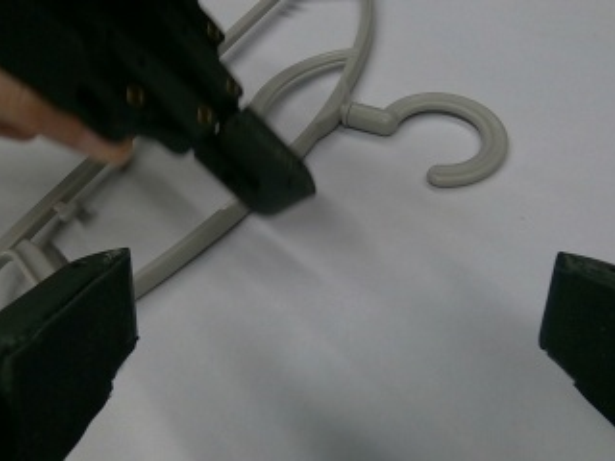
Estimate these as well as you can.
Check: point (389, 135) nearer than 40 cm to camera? yes
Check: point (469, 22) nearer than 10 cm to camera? no
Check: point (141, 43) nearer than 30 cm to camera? yes
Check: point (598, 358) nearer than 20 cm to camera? yes
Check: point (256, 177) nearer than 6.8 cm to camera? no
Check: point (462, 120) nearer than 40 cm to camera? yes
